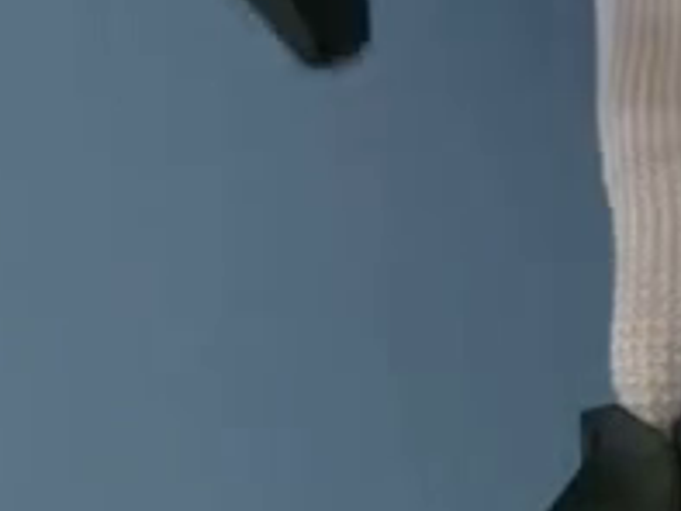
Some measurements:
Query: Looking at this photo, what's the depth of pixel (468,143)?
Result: approximately 22.0 centimeters
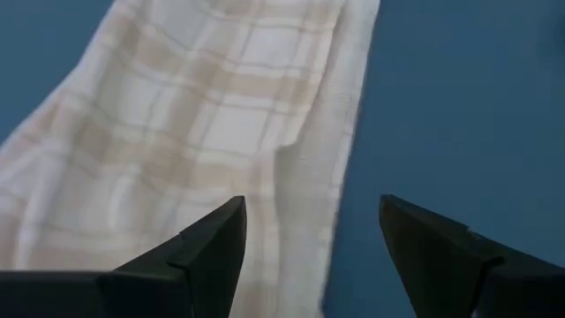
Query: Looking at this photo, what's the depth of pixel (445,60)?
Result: approximately 21.2 centimeters
